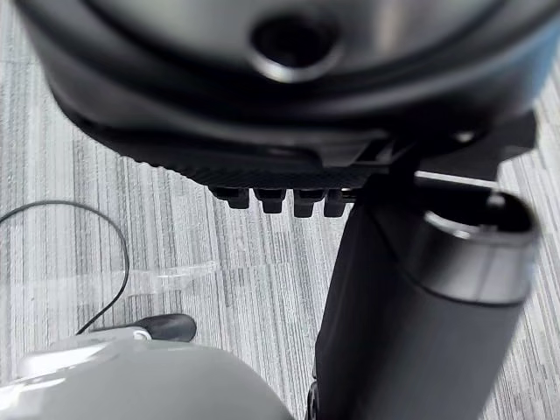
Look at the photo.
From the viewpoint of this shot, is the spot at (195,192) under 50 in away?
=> yep
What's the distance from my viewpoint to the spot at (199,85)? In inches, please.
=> 2.0 in
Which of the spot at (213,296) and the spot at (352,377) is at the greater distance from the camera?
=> the spot at (213,296)
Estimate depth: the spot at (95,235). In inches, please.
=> 22.6 in
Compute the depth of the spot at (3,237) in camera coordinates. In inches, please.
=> 20.8 in
